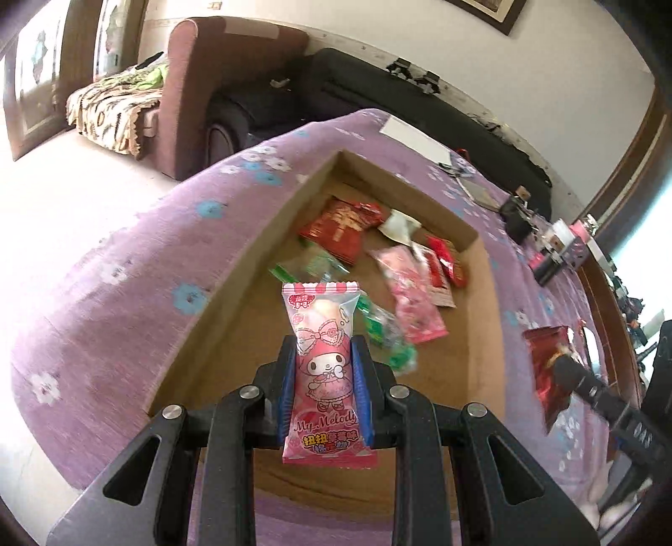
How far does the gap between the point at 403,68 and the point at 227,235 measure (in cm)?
165.3

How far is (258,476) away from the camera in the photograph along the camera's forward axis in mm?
100

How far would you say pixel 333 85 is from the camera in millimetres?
1242

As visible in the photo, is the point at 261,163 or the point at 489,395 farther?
the point at 261,163

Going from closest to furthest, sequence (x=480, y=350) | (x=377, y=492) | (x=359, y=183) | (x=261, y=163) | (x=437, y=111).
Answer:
(x=377, y=492) < (x=480, y=350) < (x=261, y=163) < (x=359, y=183) < (x=437, y=111)

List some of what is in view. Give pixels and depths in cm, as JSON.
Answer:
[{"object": "pink cartoon-printed plastic sweet packet", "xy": [325, 361], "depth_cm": 10.8}, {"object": "shallow brown cardboard tray", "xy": [263, 239], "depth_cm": 16.2}]

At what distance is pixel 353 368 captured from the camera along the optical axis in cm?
10.7

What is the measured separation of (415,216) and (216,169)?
22.8cm

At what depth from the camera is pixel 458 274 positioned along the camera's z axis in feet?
0.828

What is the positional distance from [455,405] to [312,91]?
1.652m

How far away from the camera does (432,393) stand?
0.167 metres

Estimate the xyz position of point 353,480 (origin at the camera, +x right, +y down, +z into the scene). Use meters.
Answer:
(0.017, 0.118, 0.115)

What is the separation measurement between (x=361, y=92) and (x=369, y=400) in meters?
1.619

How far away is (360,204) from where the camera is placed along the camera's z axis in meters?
0.248

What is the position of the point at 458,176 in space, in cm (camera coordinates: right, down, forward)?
(30.5, -22.6, 50.1)

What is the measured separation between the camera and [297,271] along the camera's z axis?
17.5cm

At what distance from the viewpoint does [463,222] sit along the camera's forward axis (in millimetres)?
277

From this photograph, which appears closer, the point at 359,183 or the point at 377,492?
the point at 377,492
